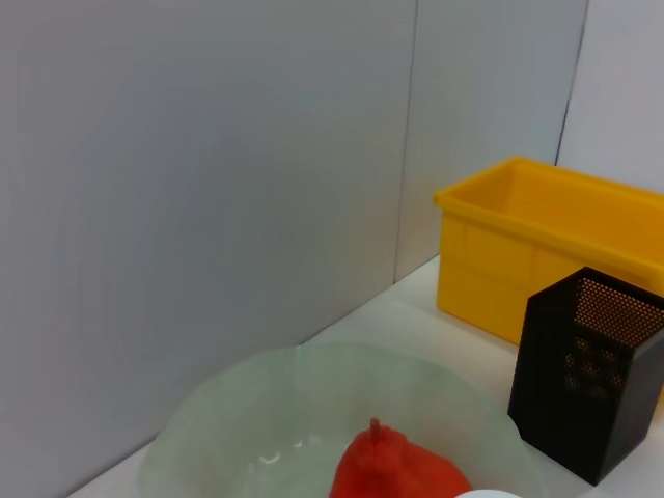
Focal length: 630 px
camera depth of point (430, 205) - 25.0 inches.
camera depth of point (78, 51) - 12.2 inches.
point (190, 447) distance from point (180, 57) - 8.9 inches.
estimated depth of point (190, 447) - 14.9 inches.
point (250, 451) depth estimate - 16.2 inches.
